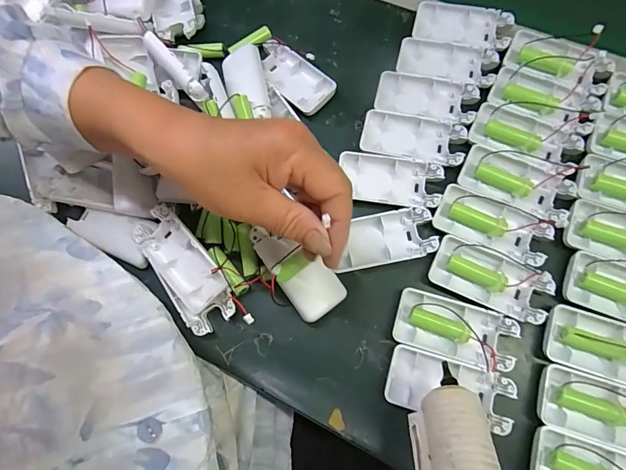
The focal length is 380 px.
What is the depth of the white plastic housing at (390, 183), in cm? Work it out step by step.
Edges: (338, 162), (443, 177)
Physical size ≈ 9.9 cm
Apparent size = √((443 − 338)² + (177 − 162)²) = 106 px
Distance from the camera = focal length × physical size ÷ apparent size = 380 × 9.9 ÷ 106 = 35.5 cm
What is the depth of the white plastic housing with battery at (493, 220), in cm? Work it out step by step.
Edges: (435, 212), (547, 256)
Physical size ≈ 10.6 cm
Apparent size = √((547 − 435)² + (256 − 212)²) = 120 px
Distance from the camera = focal length × physical size ÷ apparent size = 380 × 10.6 ÷ 120 = 33.6 cm
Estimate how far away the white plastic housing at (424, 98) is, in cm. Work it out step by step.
Edges: (376, 94), (475, 112)
Physical size ≈ 10.0 cm
Apparent size = √((475 − 376)² + (112 − 94)²) = 101 px
Distance from the camera = focal length × physical size ÷ apparent size = 380 × 10.0 ÷ 101 = 37.6 cm
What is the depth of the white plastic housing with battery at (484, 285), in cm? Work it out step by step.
Edges: (430, 266), (547, 313)
Physical size ≈ 10.7 cm
Apparent size = √((547 − 430)² + (313 − 266)²) = 126 px
Distance from the camera = focal length × physical size ÷ apparent size = 380 × 10.7 ÷ 126 = 32.3 cm
